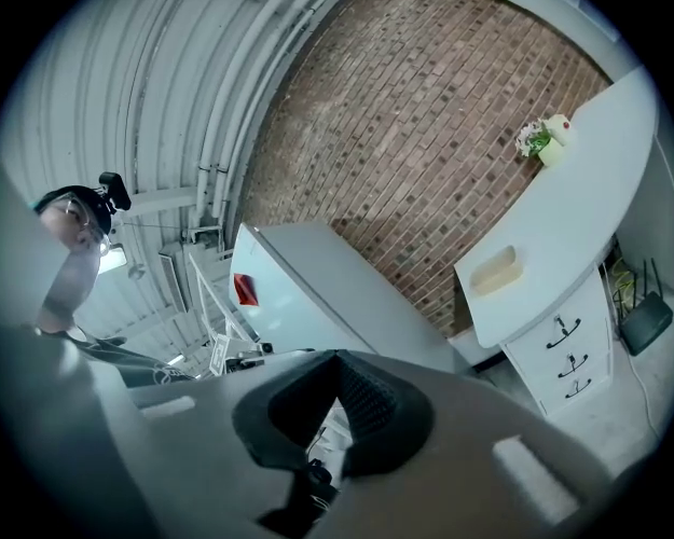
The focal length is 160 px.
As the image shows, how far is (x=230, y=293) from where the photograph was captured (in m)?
0.792

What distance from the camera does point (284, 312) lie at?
58.6 centimetres

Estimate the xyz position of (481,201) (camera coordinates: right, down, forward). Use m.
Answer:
(0.691, -0.328, 0.600)

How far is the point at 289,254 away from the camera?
1.976 ft

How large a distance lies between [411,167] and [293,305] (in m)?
0.850

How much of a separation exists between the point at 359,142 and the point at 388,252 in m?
0.660

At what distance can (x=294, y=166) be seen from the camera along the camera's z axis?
1.044m

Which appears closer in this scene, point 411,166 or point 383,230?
point 411,166

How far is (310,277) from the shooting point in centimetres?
58.1

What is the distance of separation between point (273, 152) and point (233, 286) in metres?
1.079

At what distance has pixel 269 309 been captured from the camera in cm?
63.3

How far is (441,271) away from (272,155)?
1460 millimetres

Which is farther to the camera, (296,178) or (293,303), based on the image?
(296,178)

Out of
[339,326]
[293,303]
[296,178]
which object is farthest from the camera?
[296,178]

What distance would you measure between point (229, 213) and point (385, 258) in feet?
5.653

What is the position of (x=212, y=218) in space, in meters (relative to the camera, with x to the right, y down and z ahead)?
(-1.320, -0.548, 1.455)

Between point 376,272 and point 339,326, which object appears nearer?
point 339,326

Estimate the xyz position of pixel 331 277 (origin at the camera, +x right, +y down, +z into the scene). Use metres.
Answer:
(-0.022, 0.032, 0.652)

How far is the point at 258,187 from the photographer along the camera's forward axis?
4.234ft

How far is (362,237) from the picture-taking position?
0.978 m

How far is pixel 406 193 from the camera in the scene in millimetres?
775

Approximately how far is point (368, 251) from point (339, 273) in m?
0.363

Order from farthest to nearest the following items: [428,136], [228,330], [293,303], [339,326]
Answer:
[228,330] > [428,136] > [293,303] > [339,326]
